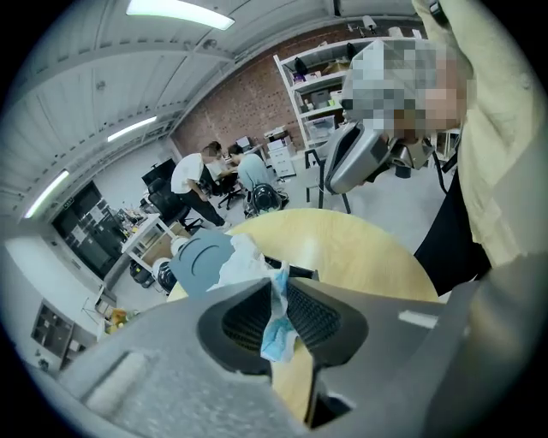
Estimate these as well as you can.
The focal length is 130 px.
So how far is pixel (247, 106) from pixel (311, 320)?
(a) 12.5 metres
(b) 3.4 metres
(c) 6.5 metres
b
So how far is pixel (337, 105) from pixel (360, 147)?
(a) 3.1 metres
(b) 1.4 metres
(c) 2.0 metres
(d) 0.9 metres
c
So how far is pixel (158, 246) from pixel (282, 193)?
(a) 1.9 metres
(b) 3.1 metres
a
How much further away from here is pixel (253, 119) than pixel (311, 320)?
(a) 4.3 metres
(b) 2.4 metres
b
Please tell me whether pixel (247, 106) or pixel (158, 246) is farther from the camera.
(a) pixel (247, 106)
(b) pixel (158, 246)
a
